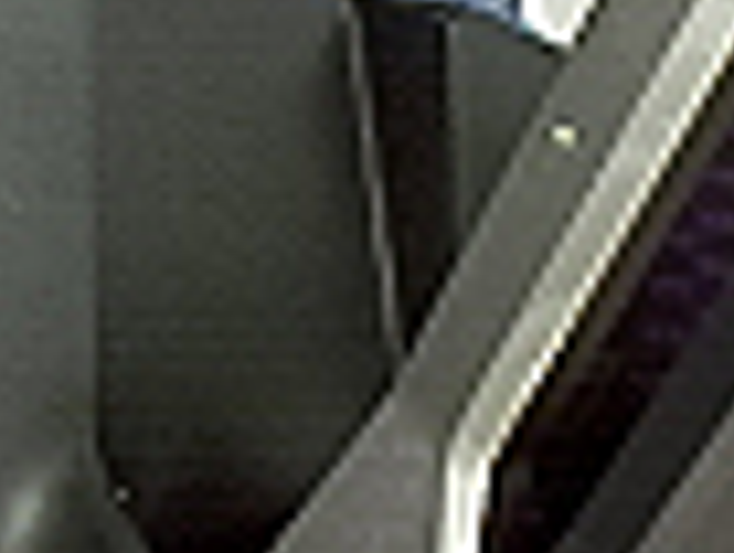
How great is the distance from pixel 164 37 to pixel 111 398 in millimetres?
141

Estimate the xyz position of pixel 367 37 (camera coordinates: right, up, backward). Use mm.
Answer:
(-1, 111, -452)

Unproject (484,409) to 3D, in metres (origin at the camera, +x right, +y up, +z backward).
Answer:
(0.027, -0.032, -0.236)

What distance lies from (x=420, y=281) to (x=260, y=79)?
0.373 feet

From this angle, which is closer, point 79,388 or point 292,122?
point 79,388

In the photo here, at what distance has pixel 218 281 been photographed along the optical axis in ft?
1.186

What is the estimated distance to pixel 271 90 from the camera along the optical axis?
15.81 inches

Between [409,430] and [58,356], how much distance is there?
100mm

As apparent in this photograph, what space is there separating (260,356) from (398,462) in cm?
13.7

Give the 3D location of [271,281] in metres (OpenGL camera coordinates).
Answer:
(-0.039, -0.002, -0.384)

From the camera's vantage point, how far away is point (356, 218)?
433 mm

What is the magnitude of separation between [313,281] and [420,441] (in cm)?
16.7

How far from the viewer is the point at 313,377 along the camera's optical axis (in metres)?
0.396

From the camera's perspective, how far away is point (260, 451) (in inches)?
14.45

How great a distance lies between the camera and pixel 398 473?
24.6cm

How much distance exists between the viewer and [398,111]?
0.444m

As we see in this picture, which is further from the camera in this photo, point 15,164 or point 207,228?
point 207,228

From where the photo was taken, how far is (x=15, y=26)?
0.867 feet

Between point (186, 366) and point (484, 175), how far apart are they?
0.578ft

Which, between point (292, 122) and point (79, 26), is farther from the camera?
point (292, 122)

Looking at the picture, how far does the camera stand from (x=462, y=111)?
1.431 feet
